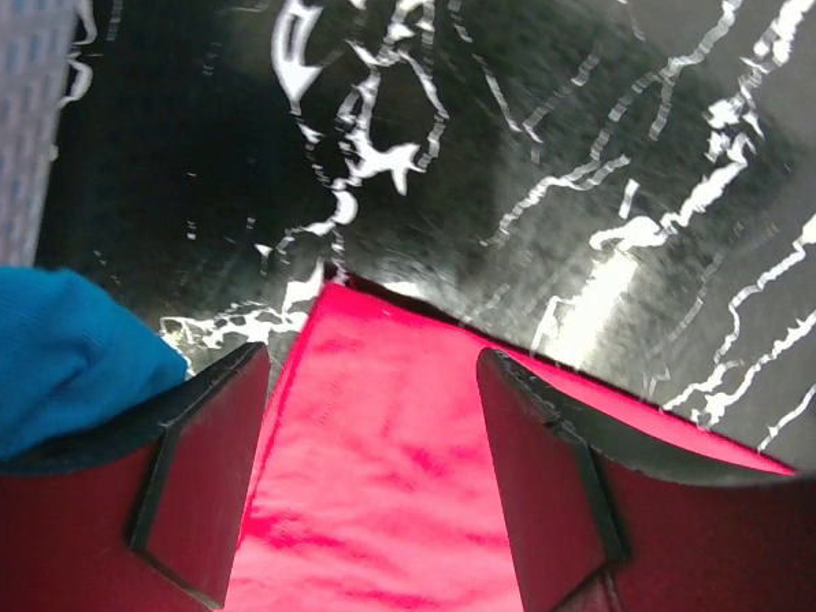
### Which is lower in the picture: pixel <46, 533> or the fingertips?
Pixel <46, 533>.

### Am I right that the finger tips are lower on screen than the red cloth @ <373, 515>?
No.

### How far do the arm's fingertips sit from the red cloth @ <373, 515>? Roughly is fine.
Roughly 0.10 m.

